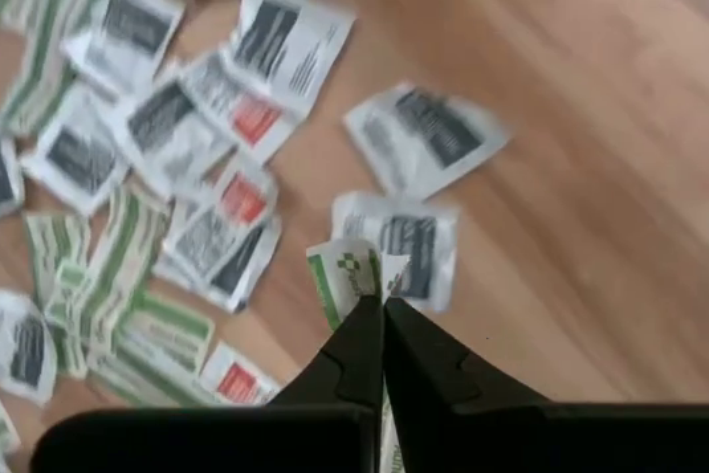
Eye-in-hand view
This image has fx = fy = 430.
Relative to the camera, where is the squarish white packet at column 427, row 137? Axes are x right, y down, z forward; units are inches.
[1.3, -1.7, 7.2]
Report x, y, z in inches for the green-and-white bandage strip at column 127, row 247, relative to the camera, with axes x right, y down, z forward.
[-4.2, 0.1, 8.3]
